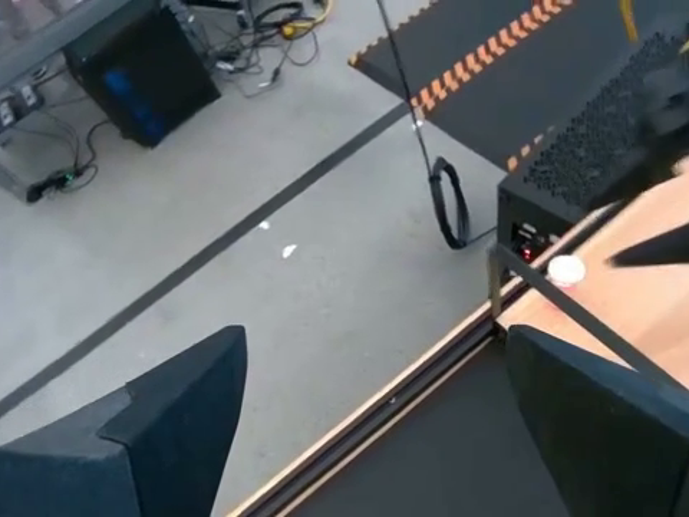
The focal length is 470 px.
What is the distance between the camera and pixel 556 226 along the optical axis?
88.1cm

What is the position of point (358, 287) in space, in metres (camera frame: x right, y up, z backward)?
(0.045, -0.099, -1.563)

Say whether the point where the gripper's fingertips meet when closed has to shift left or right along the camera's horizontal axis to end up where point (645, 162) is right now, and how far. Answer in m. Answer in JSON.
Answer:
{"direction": "right", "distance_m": 0.212}

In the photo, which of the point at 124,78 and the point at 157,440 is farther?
the point at 124,78

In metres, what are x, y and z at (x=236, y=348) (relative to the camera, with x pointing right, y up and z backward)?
(-0.021, -0.018, -0.091)

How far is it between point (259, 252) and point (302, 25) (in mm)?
1366

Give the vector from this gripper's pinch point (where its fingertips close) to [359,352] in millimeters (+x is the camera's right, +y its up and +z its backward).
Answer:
(38, -272, -1333)

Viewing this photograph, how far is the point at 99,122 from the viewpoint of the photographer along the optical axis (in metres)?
2.477

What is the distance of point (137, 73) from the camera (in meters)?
2.023

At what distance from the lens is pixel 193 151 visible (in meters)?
2.155

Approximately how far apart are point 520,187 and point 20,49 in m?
2.143

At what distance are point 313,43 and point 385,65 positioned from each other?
46.8 cm

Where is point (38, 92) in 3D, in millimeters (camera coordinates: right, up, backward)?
(-1535, 831, -2284)

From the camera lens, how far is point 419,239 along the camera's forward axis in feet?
5.250

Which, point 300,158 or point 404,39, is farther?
point 404,39

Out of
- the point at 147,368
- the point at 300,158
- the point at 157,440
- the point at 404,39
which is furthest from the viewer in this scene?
the point at 404,39

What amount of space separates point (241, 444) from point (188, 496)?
143.5 cm

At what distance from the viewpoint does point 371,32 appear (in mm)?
2269

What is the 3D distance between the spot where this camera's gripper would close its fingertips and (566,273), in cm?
34.5

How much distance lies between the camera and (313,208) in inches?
70.43

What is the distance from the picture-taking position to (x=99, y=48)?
6.171 feet

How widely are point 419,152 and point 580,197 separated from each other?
99.0cm

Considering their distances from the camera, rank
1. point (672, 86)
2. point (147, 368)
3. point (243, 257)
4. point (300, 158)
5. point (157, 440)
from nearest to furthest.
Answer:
point (157, 440) → point (672, 86) → point (147, 368) → point (243, 257) → point (300, 158)

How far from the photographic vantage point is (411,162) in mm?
1783

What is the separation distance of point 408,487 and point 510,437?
0.109 metres

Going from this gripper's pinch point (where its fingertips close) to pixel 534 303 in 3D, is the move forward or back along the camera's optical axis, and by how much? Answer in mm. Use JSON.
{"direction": "forward", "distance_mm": 347}
